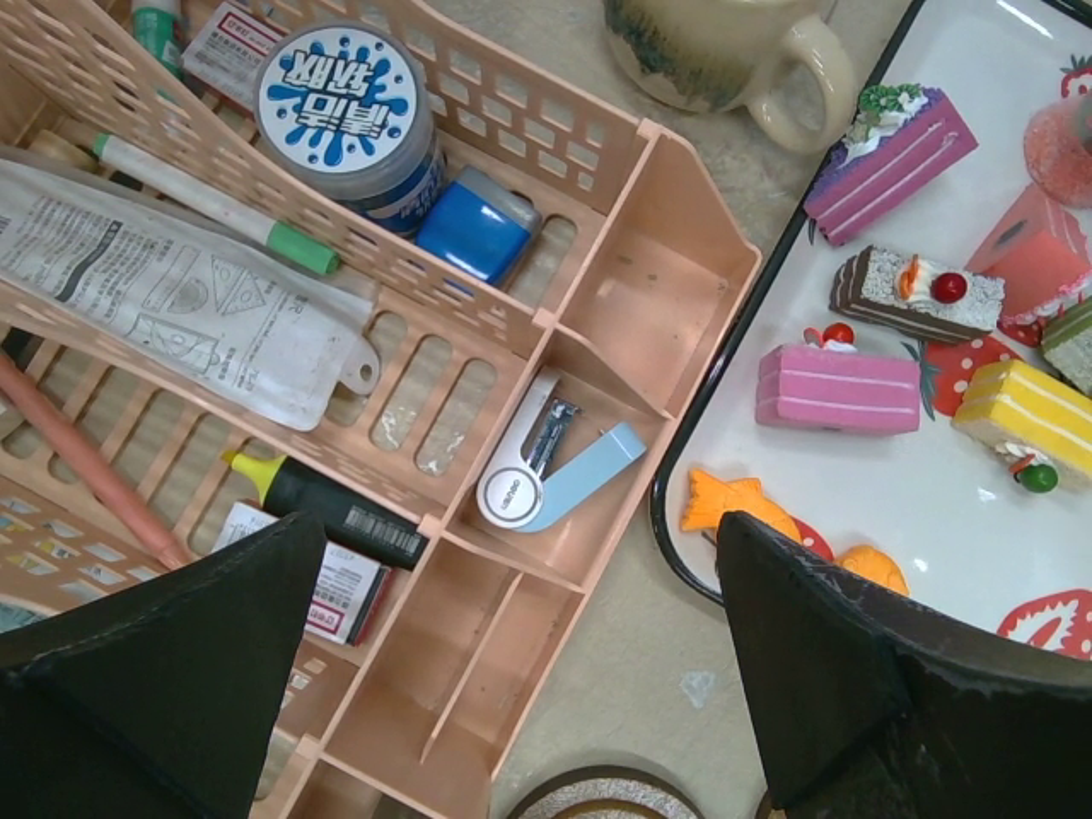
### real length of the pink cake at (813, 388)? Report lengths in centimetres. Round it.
Estimated 7 cm.

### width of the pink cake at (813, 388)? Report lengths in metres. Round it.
Something like 0.03 m.

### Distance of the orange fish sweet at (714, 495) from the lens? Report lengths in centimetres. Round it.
Maybe 30 cm.

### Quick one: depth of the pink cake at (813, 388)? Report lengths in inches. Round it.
Around 11 in.

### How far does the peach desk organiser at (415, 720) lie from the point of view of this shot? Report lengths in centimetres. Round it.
Its depth is about 27 cm.

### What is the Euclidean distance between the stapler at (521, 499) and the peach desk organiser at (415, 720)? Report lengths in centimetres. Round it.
Just about 10 cm.

